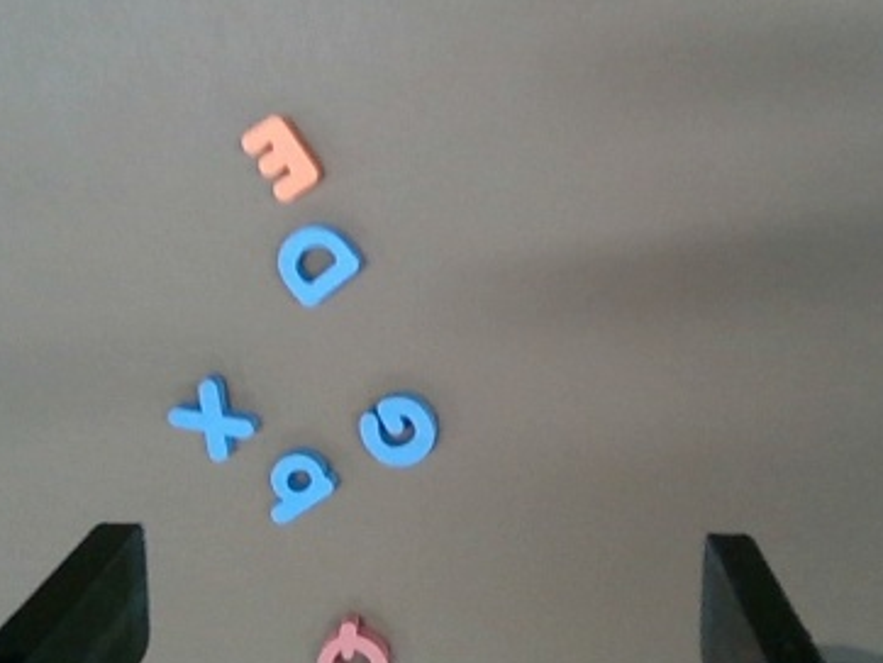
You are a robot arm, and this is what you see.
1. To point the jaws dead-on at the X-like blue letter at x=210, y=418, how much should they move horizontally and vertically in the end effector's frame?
left 11.1 centimeters / down 4.7 centimeters
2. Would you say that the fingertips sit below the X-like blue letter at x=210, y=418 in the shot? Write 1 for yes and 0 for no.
1
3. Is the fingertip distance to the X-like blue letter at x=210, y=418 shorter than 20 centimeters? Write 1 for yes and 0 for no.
0
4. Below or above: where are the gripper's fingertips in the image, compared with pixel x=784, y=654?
above
